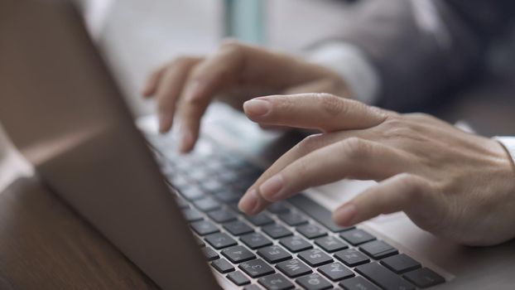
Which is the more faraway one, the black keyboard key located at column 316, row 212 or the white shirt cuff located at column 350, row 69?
the white shirt cuff
